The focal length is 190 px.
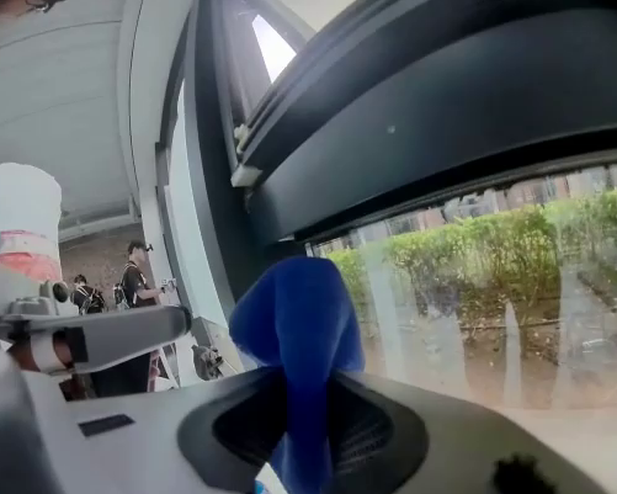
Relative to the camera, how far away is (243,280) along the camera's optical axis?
20.0cm

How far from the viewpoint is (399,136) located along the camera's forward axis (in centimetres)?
8.9

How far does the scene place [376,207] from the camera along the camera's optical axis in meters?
0.156

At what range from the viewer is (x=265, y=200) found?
0.187 meters

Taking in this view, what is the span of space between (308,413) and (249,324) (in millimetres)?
59

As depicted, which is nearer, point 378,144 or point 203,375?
point 378,144

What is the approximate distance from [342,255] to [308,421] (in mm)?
208

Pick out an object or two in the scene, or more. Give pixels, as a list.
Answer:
- glass (504,279)

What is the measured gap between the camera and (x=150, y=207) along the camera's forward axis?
2113 mm

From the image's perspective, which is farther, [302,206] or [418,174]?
[302,206]

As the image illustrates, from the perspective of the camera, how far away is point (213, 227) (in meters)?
0.193

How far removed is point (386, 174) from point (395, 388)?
0.108 metres

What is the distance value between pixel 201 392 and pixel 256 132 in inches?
7.51

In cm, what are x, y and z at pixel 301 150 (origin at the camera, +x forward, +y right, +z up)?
(14.1, -0.6, 7.6)

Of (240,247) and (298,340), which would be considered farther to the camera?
(240,247)

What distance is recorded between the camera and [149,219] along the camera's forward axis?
82.19 inches

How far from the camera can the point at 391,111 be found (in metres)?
0.088

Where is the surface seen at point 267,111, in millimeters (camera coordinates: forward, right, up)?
(140, -33, 114)
